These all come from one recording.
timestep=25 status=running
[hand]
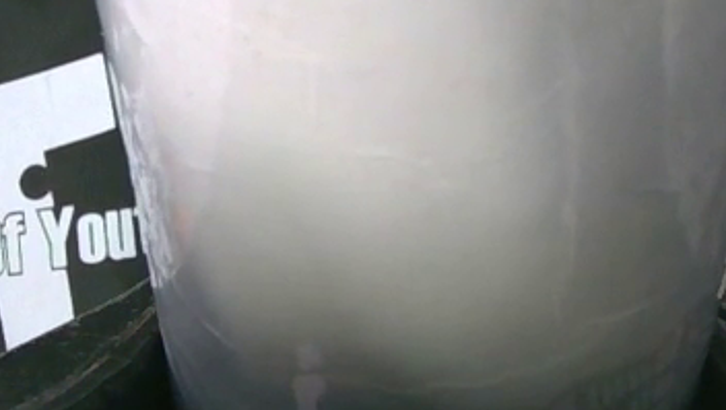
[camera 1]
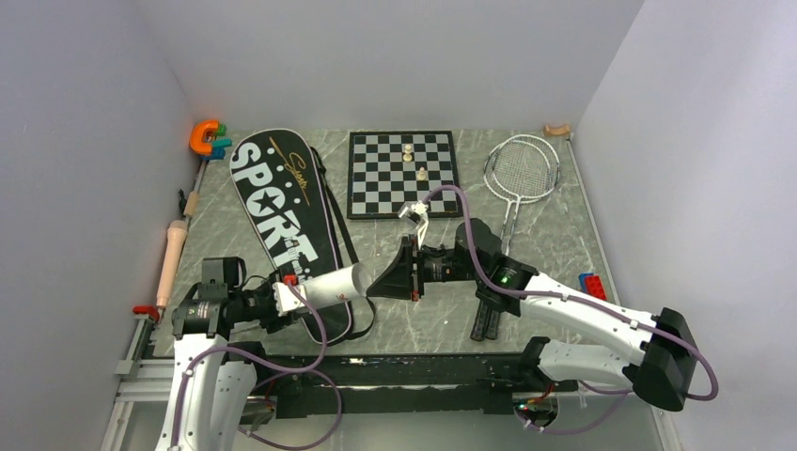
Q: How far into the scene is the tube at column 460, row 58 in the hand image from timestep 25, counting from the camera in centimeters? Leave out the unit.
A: 5.8
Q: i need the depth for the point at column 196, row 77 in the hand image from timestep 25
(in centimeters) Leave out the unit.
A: 6.6
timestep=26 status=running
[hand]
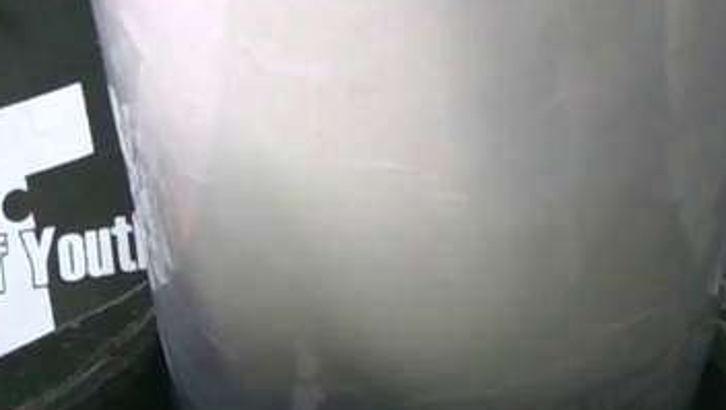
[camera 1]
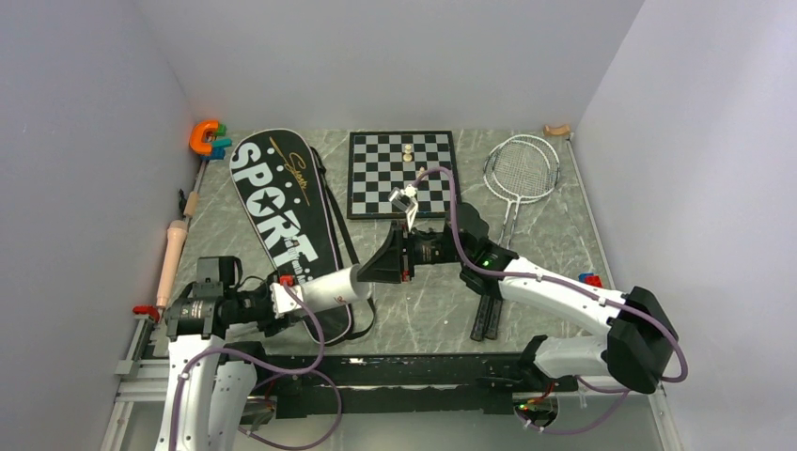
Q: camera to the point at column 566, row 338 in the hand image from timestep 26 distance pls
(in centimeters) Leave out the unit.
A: 7.1
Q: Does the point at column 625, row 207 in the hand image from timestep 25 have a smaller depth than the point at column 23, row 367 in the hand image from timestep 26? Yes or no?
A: yes
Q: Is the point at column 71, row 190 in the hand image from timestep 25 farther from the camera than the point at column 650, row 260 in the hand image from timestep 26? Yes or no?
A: yes
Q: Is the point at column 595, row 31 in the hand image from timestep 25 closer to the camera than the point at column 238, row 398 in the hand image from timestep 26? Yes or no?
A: yes
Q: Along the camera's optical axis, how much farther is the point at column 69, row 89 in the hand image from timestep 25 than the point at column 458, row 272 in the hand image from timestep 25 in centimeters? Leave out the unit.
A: 22.9
